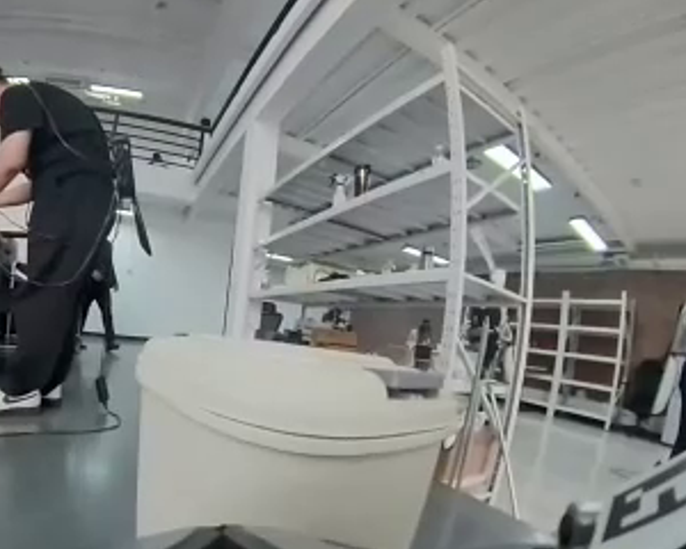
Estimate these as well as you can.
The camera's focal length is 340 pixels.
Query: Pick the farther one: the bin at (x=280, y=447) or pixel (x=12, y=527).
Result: Pixel (x=12, y=527).
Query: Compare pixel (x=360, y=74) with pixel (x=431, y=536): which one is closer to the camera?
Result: Pixel (x=431, y=536).
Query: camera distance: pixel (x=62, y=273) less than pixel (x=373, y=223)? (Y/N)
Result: Y.
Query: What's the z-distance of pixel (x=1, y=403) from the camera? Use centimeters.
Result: 76.4 centimeters.
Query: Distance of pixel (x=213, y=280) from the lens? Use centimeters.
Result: 603.0 centimeters.
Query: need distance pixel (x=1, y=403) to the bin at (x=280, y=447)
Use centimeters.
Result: 135.7 centimeters.
